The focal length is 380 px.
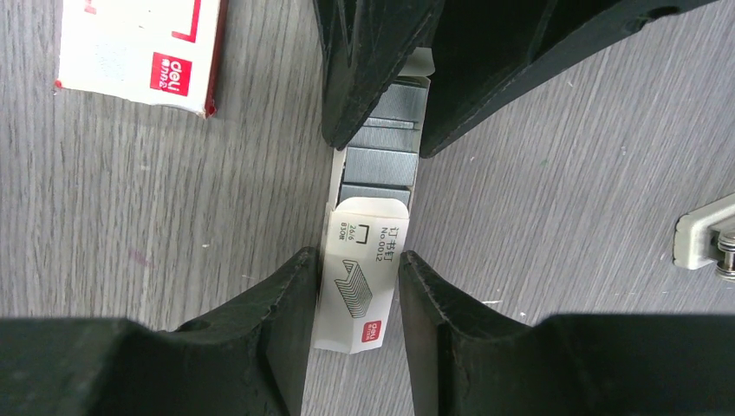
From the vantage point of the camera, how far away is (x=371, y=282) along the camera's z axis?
5.50 inches

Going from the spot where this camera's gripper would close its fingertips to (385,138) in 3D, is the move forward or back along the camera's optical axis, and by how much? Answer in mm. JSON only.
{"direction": "back", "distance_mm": 19}

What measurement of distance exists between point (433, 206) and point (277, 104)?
0.075 metres

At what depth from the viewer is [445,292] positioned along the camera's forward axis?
0.097m

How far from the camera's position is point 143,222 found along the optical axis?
0.130 meters

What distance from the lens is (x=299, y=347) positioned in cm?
10.6

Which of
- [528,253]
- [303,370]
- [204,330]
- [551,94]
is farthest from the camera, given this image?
[528,253]

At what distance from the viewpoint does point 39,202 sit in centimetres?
12.0

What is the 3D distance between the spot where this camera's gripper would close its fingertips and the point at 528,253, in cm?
9.0

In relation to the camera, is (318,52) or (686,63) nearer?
(318,52)

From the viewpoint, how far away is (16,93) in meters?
0.110

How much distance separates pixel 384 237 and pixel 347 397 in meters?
0.093

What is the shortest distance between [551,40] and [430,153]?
0.185 ft

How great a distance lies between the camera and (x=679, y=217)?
203 mm

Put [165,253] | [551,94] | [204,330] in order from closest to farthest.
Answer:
[204,330]
[165,253]
[551,94]

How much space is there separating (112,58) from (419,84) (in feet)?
0.298

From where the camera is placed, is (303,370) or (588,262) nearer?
(303,370)

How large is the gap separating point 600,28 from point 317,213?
4.10 inches

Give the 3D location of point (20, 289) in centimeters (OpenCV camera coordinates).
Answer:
(-11.7, 2.6, 12.7)

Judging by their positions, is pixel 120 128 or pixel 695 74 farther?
pixel 695 74

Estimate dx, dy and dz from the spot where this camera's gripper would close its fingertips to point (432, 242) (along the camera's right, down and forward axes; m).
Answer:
(0.034, -0.005, 0.016)

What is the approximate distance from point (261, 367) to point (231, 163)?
8.4 cm

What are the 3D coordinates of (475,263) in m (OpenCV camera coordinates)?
(0.052, 0.024, 0.175)

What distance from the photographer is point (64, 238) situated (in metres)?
0.125

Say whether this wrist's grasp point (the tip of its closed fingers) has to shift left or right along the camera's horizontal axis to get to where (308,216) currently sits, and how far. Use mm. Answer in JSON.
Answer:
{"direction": "left", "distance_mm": 18}

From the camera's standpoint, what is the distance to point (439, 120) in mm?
122

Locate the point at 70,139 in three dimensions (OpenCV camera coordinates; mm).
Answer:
(-92, -23, 117)
